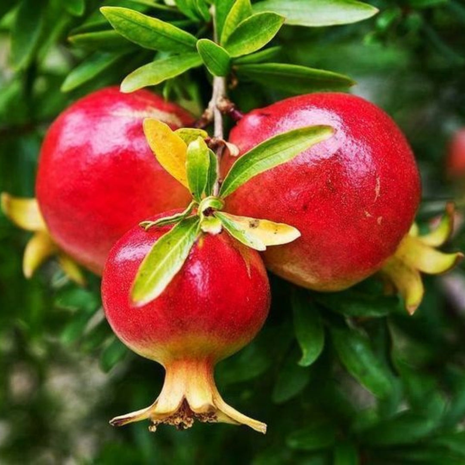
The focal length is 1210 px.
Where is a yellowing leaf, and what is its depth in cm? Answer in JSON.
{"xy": [265, 230], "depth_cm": 46.4}
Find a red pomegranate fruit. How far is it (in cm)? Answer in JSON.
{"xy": [189, 320], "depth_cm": 45.3}
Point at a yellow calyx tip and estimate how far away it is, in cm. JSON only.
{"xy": [189, 401], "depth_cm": 46.6}
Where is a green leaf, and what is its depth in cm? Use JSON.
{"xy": [294, 77], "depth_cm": 53.5}
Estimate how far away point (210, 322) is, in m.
0.46
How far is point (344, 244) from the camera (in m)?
0.49
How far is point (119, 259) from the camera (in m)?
0.46
